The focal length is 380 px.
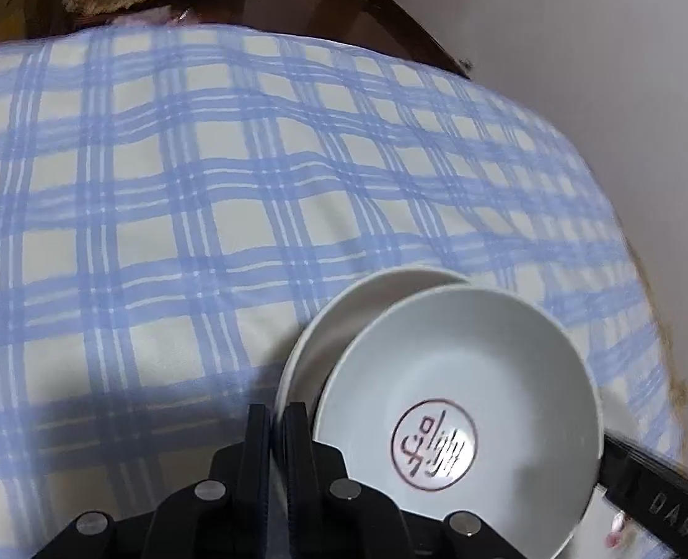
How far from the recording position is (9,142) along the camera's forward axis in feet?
0.491

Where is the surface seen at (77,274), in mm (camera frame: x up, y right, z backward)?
(5, -119, -143)

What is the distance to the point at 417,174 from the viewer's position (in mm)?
272

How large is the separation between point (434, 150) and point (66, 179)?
268 millimetres

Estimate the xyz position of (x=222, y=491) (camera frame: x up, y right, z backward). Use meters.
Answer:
(-0.045, -0.025, -0.069)

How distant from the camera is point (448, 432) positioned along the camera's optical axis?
0.156 meters

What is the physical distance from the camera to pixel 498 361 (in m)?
0.163

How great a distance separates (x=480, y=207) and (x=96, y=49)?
316mm

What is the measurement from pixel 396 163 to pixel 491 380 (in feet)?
0.548

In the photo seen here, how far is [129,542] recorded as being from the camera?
5.3cm

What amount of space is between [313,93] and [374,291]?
0.178 metres

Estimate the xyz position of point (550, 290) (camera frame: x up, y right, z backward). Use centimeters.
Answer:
(-0.5, 16.6, -27.5)

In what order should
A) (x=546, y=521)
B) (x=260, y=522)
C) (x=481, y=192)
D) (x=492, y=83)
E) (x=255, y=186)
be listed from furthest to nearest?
(x=492, y=83)
(x=481, y=192)
(x=255, y=186)
(x=546, y=521)
(x=260, y=522)

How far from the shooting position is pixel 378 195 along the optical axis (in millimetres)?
235

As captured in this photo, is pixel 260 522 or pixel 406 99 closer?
pixel 260 522

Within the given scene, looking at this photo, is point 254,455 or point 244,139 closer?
point 254,455

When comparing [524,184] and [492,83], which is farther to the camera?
[492,83]

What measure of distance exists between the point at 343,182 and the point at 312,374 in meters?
0.124

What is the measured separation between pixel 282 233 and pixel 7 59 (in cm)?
24.9

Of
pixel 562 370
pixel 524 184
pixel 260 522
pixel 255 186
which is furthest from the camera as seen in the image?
pixel 524 184

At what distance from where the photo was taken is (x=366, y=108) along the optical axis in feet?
0.934

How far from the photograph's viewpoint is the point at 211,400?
0.144 m

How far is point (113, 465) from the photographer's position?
0.116 meters
